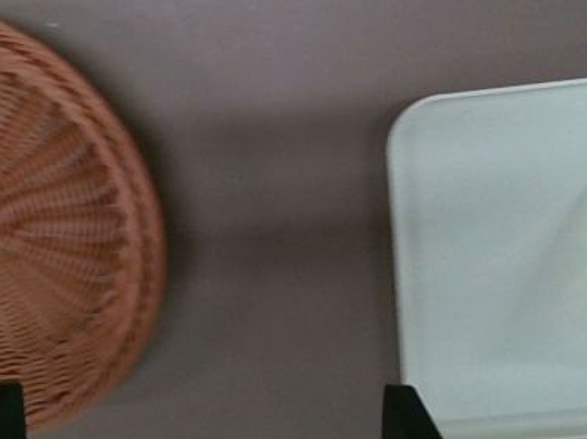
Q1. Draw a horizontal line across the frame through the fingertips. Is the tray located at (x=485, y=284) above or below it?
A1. above

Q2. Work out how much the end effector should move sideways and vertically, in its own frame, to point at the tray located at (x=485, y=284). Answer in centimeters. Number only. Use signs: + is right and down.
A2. (17.7, 5.3)

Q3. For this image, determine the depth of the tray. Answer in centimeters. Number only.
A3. 42.8

